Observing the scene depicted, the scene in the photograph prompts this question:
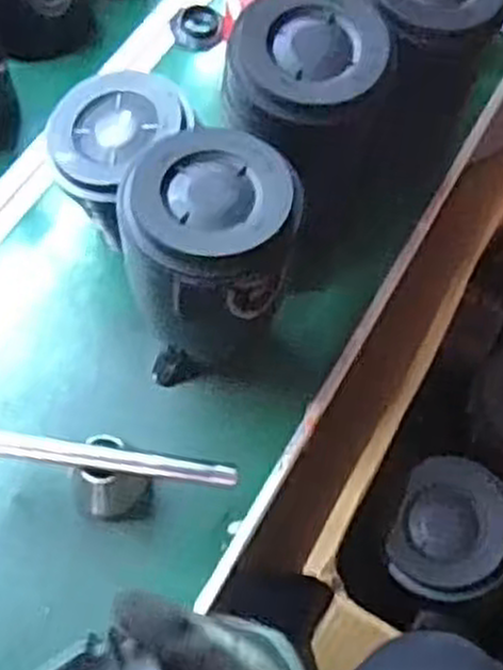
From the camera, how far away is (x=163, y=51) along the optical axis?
0.881 metres

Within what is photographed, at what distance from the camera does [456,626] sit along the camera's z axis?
0.747 m

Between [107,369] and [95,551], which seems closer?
[95,551]

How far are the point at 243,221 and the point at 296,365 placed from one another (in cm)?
18.6

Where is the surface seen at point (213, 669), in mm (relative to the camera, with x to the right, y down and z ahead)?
(-12, 109, 275)

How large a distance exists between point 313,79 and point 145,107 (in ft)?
0.465

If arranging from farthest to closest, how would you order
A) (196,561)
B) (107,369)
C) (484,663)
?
(107,369)
(196,561)
(484,663)

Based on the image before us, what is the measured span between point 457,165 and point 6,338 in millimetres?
460

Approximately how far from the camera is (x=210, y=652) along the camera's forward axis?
0.902 ft

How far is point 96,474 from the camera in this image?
2.016ft

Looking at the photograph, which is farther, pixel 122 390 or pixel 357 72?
pixel 122 390

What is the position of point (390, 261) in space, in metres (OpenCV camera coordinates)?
(0.126, -0.067, 0.762)

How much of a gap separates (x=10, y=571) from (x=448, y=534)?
1.182 feet

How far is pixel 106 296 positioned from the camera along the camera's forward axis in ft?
2.460

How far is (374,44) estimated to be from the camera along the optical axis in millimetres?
607

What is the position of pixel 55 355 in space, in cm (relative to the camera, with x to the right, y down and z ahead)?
(-17.0, 1.7, 72.6)

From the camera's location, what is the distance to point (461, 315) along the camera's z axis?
0.802 m

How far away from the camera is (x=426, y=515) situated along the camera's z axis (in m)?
0.731

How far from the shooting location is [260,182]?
0.568 meters

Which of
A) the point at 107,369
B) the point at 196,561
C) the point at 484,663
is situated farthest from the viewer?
the point at 107,369

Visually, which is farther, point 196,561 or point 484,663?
point 196,561

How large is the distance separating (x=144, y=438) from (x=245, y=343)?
0.377 ft

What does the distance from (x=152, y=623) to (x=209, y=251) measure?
0.300m
